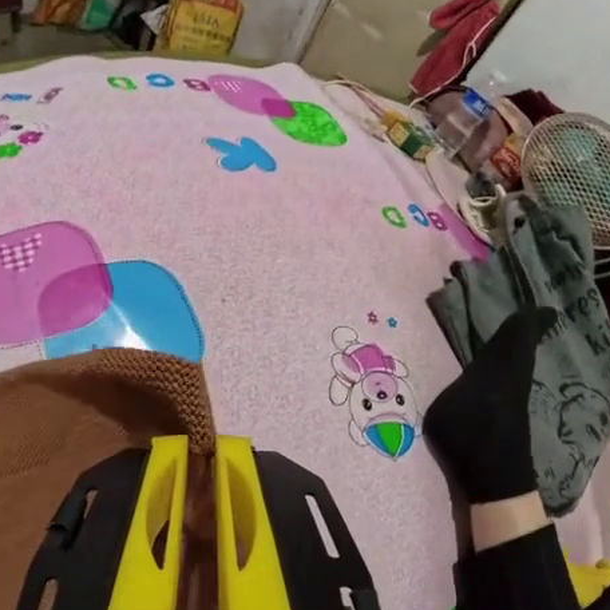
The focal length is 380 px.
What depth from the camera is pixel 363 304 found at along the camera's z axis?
521 millimetres

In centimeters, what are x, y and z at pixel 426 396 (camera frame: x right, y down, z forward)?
(16.6, 11.1, 49.9)

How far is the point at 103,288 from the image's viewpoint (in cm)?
34.9

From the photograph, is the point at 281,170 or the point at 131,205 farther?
the point at 281,170

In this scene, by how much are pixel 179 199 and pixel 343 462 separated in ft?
1.20

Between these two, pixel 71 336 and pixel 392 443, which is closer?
pixel 71 336

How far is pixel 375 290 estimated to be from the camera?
0.55 metres

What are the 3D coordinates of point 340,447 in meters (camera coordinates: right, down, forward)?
(0.042, 0.145, 0.385)

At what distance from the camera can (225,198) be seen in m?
0.50

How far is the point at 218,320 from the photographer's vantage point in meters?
0.39

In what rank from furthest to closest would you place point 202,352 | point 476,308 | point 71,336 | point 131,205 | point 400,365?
point 476,308 > point 400,365 > point 131,205 > point 202,352 > point 71,336

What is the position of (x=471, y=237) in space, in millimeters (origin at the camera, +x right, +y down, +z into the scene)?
(363, -163, 824)

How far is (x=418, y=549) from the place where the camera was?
37.6cm

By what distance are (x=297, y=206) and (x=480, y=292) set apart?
0.31 meters

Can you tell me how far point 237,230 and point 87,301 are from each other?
210 millimetres

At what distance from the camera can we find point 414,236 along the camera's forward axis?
2.258 feet

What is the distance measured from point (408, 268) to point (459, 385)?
214mm

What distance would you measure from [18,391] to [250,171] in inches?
17.31

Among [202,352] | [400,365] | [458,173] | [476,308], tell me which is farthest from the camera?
[458,173]

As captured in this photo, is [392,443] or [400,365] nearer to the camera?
[392,443]

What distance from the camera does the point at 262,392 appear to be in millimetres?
372

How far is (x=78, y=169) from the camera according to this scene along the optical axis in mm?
423

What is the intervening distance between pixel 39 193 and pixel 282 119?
462mm
